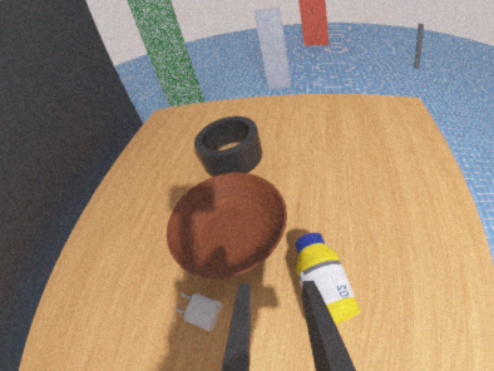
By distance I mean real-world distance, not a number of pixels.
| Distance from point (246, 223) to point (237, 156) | 3.8 inches |
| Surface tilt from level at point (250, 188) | 48° |
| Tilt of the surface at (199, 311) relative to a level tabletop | 0° |
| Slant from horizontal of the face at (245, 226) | 0° |
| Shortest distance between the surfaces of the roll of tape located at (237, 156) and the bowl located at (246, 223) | 0.9 inches |
